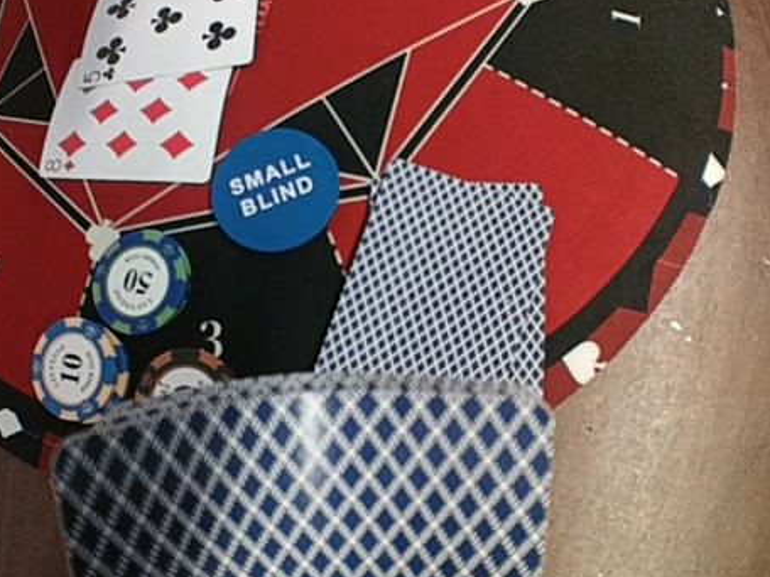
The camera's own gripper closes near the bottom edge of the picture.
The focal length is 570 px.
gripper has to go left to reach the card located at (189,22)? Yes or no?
yes
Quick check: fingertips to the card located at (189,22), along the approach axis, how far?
19 cm
